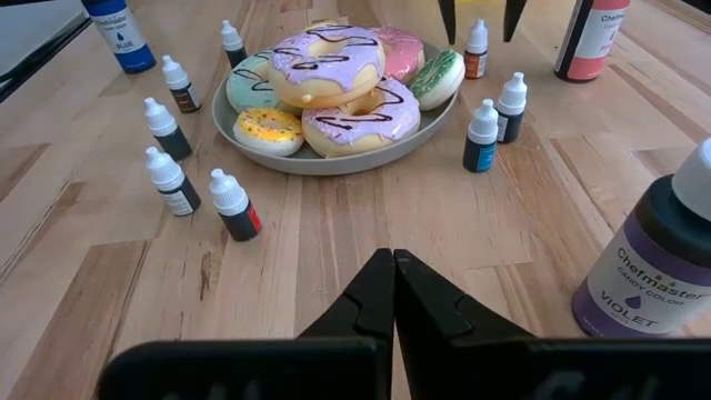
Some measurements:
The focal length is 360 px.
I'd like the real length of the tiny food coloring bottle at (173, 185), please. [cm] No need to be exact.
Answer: around 5 centimeters
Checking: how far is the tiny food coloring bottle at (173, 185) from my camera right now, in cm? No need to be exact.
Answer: Around 22 centimeters.
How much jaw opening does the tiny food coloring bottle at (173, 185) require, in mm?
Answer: I'd put it at 17 millimeters.
